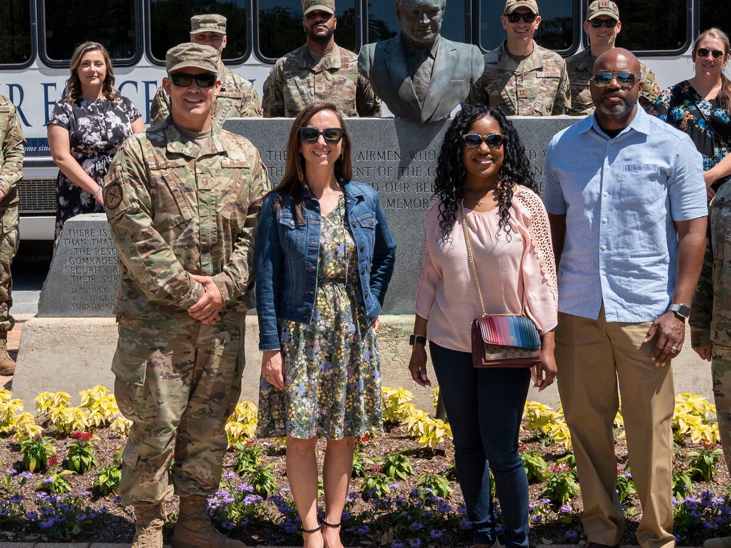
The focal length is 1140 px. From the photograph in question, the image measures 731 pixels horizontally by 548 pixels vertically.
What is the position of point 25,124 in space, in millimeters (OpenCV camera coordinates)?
(-2853, -1259, 9731)

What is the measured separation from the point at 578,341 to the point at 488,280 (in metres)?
0.42

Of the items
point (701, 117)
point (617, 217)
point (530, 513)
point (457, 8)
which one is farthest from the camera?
point (457, 8)

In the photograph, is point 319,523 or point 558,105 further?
point 558,105

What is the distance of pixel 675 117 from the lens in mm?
5540

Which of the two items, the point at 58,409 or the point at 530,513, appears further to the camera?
the point at 58,409

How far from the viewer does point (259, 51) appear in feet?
31.7

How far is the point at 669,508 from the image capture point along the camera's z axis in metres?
4.01

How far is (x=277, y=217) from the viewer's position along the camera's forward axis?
13.3 feet

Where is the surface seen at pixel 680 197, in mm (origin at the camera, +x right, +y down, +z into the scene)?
(1088, -265, 3885)

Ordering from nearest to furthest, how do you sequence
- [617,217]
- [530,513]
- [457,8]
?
[617,217] < [530,513] < [457,8]

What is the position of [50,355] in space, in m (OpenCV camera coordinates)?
(-1.67, 0.43, 6.16)

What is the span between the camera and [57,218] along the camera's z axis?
658 centimetres

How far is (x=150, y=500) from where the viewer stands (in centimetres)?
414

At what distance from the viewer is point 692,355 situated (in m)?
6.00

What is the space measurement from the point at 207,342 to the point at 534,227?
4.08 feet

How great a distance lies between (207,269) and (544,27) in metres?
6.06

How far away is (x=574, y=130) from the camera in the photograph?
405cm

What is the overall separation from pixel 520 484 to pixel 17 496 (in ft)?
7.03

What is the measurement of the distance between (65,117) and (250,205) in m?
2.38

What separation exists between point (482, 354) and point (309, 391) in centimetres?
65

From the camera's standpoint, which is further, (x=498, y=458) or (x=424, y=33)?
(x=424, y=33)

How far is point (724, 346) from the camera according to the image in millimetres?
3935
